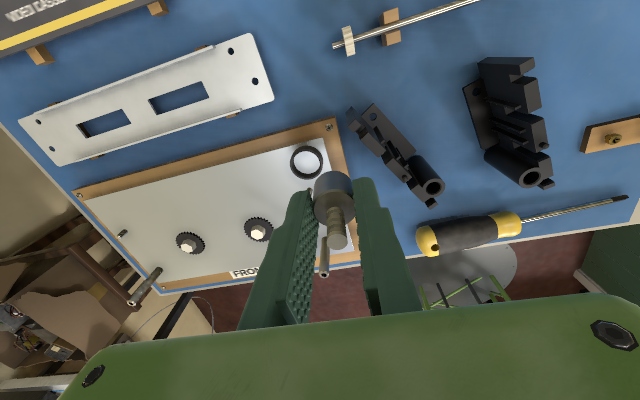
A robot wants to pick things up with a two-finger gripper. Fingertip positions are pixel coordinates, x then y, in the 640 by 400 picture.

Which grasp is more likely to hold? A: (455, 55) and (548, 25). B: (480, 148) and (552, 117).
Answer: B

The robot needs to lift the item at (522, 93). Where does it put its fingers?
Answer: [[479, 150], [555, 120]]

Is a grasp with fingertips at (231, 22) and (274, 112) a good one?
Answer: No

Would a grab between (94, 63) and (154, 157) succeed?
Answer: Yes

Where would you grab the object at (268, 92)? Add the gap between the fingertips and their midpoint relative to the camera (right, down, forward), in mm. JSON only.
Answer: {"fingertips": [[115, 67], [165, 145]], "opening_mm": 72, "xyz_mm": [-166, -85, 222]}

